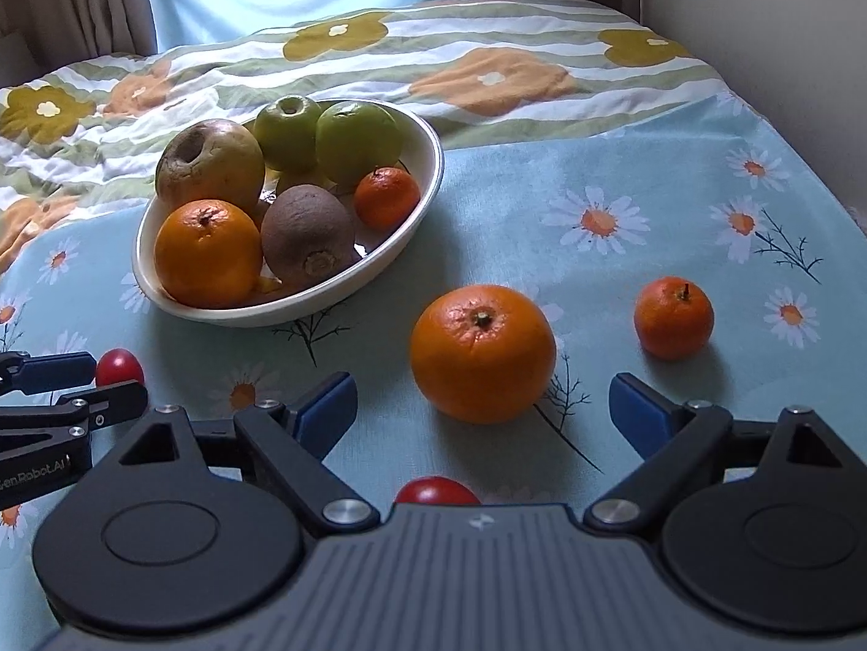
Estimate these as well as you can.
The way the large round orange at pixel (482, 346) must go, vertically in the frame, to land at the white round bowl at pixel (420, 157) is up.
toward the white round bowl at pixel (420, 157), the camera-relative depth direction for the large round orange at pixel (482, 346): farther
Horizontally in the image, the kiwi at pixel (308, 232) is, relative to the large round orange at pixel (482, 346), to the left.
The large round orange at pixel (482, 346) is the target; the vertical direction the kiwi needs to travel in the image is down.
